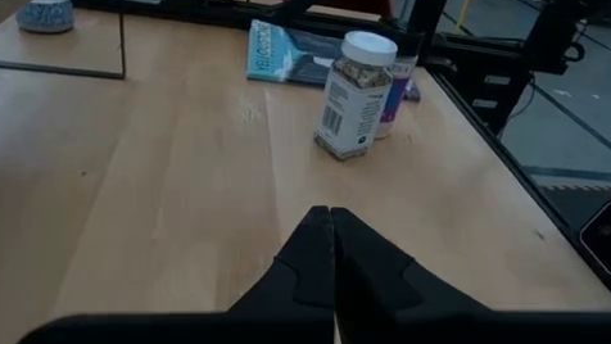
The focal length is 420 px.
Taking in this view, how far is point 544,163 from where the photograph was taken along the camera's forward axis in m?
2.208

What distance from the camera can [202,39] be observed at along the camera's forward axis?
1.807 ft

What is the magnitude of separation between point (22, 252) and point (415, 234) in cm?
26.6

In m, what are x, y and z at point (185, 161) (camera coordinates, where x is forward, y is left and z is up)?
(0.341, 0.099, 0.009)

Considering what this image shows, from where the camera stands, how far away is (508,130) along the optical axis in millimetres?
2440

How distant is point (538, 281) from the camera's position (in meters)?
0.310

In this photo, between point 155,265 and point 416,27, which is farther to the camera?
point 416,27

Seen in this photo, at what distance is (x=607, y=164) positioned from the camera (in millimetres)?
2336

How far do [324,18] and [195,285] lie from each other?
518 mm

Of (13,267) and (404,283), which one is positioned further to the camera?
(13,267)

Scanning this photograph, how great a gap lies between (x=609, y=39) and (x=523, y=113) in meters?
2.953

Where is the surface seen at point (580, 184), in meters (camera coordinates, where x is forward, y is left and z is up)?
(2.107, -1.382, -0.060)

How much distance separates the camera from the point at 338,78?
1.158 feet

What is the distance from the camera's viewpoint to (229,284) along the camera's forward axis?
0.840 ft

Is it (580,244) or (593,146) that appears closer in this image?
(580,244)

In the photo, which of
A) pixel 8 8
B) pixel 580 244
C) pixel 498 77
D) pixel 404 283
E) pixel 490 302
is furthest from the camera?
pixel 498 77

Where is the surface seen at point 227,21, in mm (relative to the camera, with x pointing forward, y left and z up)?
(597, 114, 221)

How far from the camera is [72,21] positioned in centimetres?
50.2

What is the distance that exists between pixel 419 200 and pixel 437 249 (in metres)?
0.055

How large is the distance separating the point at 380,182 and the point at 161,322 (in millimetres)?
343

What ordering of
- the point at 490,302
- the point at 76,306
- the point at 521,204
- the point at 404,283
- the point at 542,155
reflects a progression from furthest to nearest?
the point at 542,155, the point at 521,204, the point at 490,302, the point at 76,306, the point at 404,283

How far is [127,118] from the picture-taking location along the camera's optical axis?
372mm

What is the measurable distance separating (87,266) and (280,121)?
0.229 m
